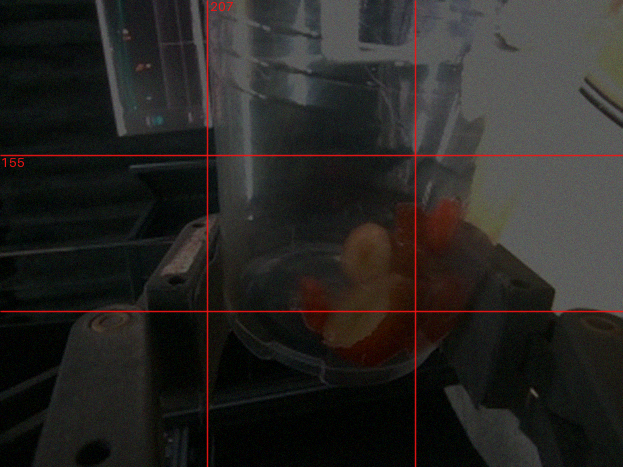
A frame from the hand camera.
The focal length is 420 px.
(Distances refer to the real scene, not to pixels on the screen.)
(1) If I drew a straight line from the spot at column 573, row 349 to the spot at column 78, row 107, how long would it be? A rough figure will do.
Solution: 199 cm.
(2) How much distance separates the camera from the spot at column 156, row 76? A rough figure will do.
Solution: 157 cm.
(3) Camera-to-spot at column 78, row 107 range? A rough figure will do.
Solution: 169 cm.
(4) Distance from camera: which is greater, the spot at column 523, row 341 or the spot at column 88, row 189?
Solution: The spot at column 88, row 189.
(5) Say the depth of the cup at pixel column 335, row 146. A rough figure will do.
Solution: 6 cm.
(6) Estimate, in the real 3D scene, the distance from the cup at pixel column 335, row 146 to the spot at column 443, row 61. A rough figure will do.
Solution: 2 cm.
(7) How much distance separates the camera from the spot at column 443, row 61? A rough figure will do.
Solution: 6 cm.
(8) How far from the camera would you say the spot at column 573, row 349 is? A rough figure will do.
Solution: 7 cm.
